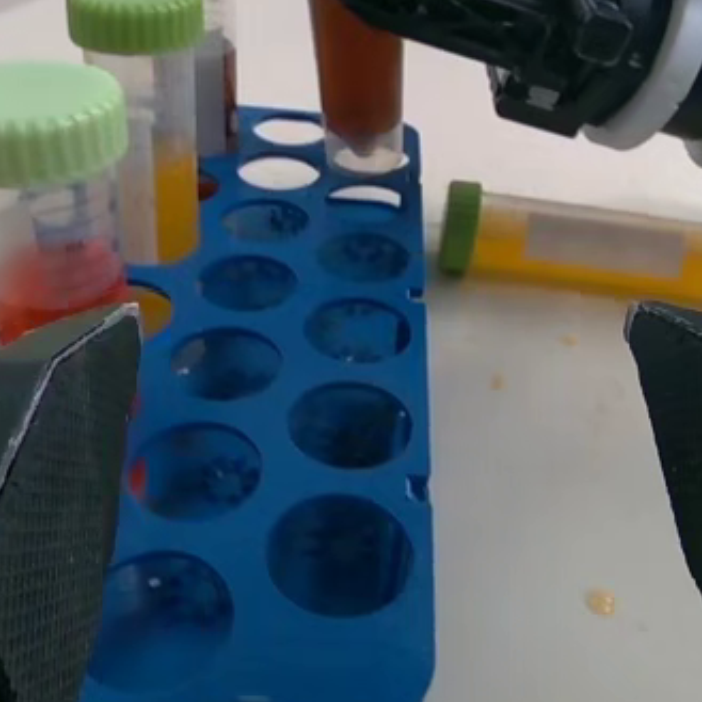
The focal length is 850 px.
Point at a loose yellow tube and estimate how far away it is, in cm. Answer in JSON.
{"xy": [613, 240], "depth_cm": 30.4}
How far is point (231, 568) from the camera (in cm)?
15.3
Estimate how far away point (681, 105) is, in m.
0.256
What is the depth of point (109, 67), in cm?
20.6
